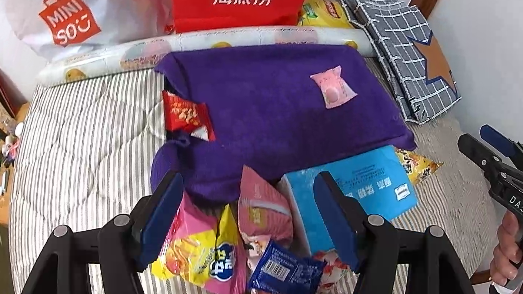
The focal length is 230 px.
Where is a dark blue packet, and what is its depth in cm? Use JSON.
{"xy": [285, 269], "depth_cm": 15.8}
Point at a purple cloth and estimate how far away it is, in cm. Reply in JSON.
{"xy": [270, 110], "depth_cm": 31.6}
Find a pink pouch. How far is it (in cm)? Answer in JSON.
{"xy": [263, 210], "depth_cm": 17.6}
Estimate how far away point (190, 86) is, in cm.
32.2
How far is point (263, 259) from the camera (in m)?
0.17
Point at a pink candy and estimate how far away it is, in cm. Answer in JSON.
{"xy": [333, 88], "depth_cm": 33.2}
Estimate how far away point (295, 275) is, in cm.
15.4
